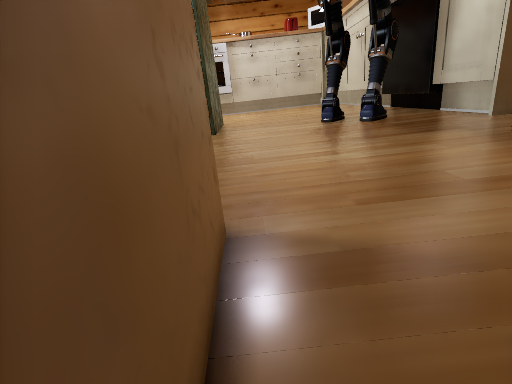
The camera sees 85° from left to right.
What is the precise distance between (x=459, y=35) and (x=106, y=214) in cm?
184.7

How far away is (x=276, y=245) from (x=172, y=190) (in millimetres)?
225

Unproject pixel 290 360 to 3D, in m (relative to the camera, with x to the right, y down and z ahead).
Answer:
(0.026, 0.128, 0.211)

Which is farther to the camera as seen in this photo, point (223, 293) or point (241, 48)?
point (241, 48)

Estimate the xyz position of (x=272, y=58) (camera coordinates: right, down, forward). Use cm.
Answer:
(21.1, -170.6, 355.8)

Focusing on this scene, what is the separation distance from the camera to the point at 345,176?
2.064 ft

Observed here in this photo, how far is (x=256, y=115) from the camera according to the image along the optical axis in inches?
118.71

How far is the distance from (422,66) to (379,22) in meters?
0.437

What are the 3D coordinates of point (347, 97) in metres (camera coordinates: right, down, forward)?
(1.037, -1.071, 3.155)

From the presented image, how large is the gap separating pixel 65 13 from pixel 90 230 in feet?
0.221

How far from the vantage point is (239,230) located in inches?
16.84

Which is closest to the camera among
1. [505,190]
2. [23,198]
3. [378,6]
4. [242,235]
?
[23,198]

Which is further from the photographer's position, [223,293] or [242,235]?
[242,235]

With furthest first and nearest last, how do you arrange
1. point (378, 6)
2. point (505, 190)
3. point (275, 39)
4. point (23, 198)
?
point (275, 39) → point (378, 6) → point (505, 190) → point (23, 198)

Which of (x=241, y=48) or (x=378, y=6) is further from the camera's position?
(x=241, y=48)

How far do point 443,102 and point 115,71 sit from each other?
1964 millimetres

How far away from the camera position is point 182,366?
0.158 m

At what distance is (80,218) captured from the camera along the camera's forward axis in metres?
0.082

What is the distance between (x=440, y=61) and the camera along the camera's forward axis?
1526mm

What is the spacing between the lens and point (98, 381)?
0.269 ft

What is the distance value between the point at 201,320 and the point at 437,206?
1.312 feet

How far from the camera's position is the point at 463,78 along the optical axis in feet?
4.528

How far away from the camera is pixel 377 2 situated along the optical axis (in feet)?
4.538
